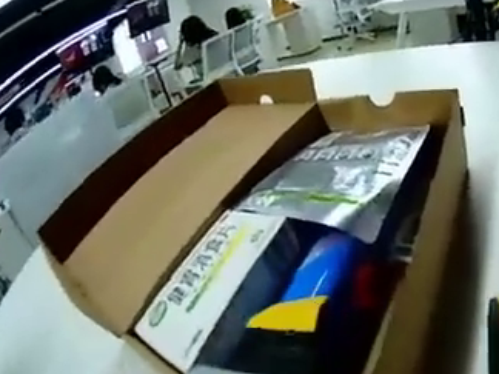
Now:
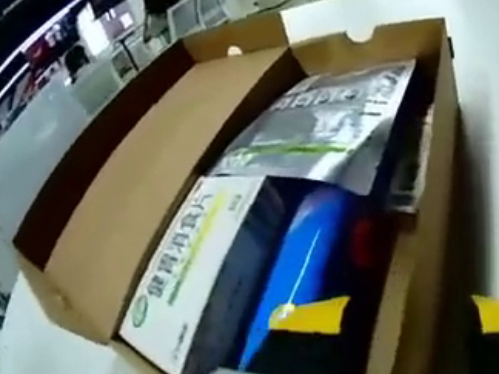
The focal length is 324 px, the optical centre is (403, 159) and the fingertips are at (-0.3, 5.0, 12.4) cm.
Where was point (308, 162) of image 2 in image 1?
[324, 209]
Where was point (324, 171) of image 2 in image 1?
[337, 219]
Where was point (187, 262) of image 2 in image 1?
[207, 279]
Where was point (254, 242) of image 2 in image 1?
[268, 271]
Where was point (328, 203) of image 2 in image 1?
[338, 247]
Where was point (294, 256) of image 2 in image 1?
[303, 288]
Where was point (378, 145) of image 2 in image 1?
[385, 202]
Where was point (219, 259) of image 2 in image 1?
[237, 281]
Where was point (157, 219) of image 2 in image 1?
[184, 239]
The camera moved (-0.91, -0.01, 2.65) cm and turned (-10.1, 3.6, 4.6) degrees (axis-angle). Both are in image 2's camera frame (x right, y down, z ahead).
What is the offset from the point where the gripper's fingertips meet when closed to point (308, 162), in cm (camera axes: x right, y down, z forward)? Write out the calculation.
Same point in image 1: (324, 209)
Lens distortion: small
Corrected for the turn = (324, 209) rotated by (10.1, -3.6, -4.6) degrees = (305, 159)
Parallax in x = 305 − 308 = -3 px, too small to triangulate
Depth ≈ 16.9 cm
Right of the camera ≈ -5.1 cm
Down from the camera ≈ 0.1 cm
From the fingertips = (right, down, depth) − fingertips = (-5.1, 0.1, 16.9) − (-0.3, 5.0, 12.4) = (-4.8, -4.9, 4.5) cm
Is that point where the fingertips would close? no
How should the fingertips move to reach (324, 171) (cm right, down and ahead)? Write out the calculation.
Same point in image 1: (337, 219)
Lens distortion: small
Corrected for the turn = (337, 219) rotated by (10.1, -3.6, -4.6) degrees = (320, 168)
Parallax in x = 320 − 324 = -4 px, too small to triangulate
Depth ≈ 16.3 cm
Right of the camera = (x − centre x) × depth ÷ focal length = (324 − 403) × 16.3 ÷ 324 = -4.0 cm
Down from the camera = (y − centre y) × depth ÷ focal length = (171 − 159) × 16.3 ÷ 324 = 0.6 cm
From the fingertips = (right, down, depth) − fingertips = (-4.0, 0.6, 16.3) − (-0.3, 5.0, 12.4) = (-3.7, -4.4, 3.9) cm
Is that point where the fingertips would close? no
